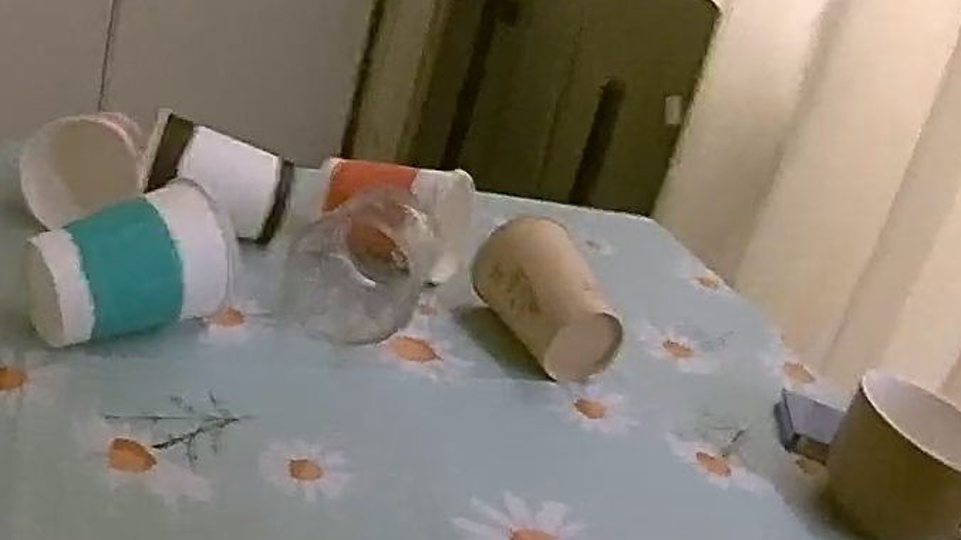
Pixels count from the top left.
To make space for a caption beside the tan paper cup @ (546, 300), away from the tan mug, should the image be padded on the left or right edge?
Left
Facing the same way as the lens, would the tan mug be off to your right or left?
Right
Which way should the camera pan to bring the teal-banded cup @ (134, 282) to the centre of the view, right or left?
Left
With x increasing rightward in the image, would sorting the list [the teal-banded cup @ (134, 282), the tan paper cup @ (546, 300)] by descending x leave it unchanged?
No
